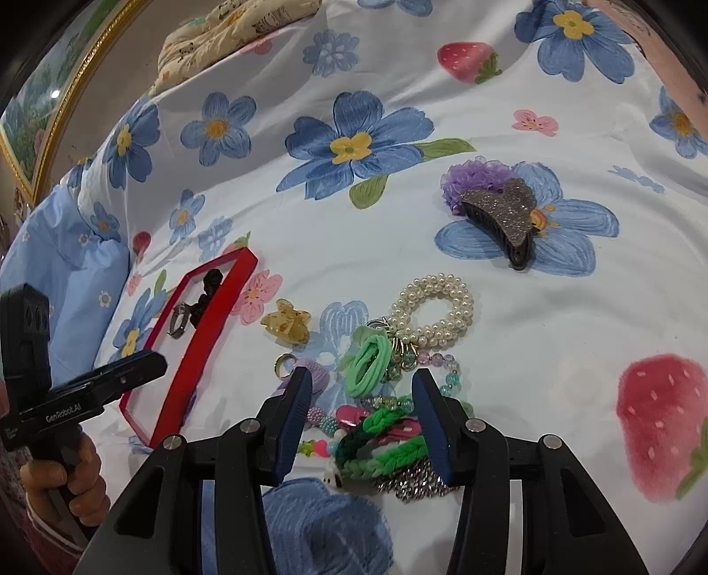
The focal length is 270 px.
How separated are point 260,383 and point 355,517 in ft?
0.473

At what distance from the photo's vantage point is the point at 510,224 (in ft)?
0.584

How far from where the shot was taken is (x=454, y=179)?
0.248 meters

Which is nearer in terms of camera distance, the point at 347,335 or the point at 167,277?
the point at 347,335

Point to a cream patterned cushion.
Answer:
(231,30)

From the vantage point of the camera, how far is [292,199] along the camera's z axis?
0.390 metres

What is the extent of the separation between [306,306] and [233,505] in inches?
8.47

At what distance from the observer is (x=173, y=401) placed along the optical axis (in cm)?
22.8

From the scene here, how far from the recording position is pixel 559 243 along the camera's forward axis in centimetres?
17.2

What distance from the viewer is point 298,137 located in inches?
17.42

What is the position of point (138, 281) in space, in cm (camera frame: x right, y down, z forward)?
(-60.5, -6.1, 56.2)

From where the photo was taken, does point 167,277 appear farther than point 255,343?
Yes

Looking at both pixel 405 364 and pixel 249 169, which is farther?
pixel 249 169

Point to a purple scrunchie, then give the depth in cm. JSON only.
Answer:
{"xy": [474, 176], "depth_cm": 23.0}

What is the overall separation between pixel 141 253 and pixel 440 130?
2.686ft

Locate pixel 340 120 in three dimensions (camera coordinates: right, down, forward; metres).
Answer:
(-0.037, -0.339, 0.422)

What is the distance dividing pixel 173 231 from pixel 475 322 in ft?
2.230

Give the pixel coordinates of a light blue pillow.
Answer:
(57, 266)

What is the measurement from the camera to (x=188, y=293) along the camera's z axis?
42.3 cm

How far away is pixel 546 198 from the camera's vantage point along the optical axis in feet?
0.690
